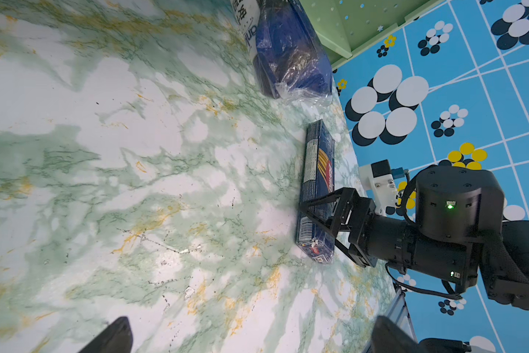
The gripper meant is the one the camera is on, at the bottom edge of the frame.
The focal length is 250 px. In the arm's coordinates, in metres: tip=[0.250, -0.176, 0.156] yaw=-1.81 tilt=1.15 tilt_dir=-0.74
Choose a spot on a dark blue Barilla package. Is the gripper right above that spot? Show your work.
Dark blue Barilla package: at (317, 243)
Where the gripper would land: (106, 325)
Gap right in the picture ≈ 0.260 m
Gap up in the picture ≈ 0.098 m
Picture right, in the arm's axes = (cos(yaw), sin(yaw)) = (cos(-1.81), sin(-1.81)) = (-0.237, -0.972)
Picture up, in the arm's axes = (-sin(yaw), cos(yaw)) = (0.972, -0.237)
Move = gap right × picture right + gap up × picture up = 0.260 × (-0.237, -0.972) + 0.098 × (0.972, -0.237) = (0.034, -0.276) m
Target = tip + move = (0.250, -0.176) + (0.034, -0.276) = (0.284, -0.452) m
Length of the move = √(0.034² + (-0.276)²) = 0.278 m
Lined up (within 0.02 m)? 0.278 ≥ 0.02, so no
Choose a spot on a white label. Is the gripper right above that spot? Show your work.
White label: at (243, 2)
Where the gripper would land: (106, 325)
Gap right in the picture ≈ -0.006 m, ignoring height (the point only appears right of the landing spot because of the viewpoint)
Gap up in the picture ≈ 0.192 m
Picture right, in the arm's axes = (cos(yaw), sin(yaw)) = (cos(-1.81), sin(-1.81)) = (-0.237, -0.972)
Picture up, in the arm's axes = (-sin(yaw), cos(yaw)) = (0.972, -0.237)
Move = gap right × picture right + gap up × picture up = -0.006 × (-0.237, -0.972) + 0.192 × (0.972, -0.237) = (0.188, -0.040) m
Target = tip + move = (0.250, -0.176) + (0.188, -0.040) = (0.438, -0.216) m
Length of the move = √(0.188² + (-0.040)²) = 0.192 m
Lined up (within 0.02 m)? 0.192 ≥ 0.02, so no
